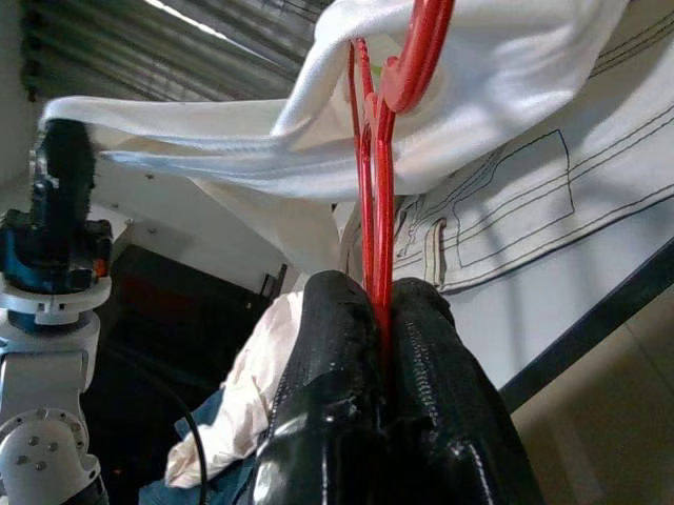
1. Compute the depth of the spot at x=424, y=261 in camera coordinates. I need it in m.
0.304 metres
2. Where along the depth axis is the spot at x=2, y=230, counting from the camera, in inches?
9.9 inches
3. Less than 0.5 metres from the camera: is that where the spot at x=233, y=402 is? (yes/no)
no
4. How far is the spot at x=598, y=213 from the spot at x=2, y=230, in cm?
32.3 centimetres
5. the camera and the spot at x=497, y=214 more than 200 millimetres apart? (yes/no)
yes
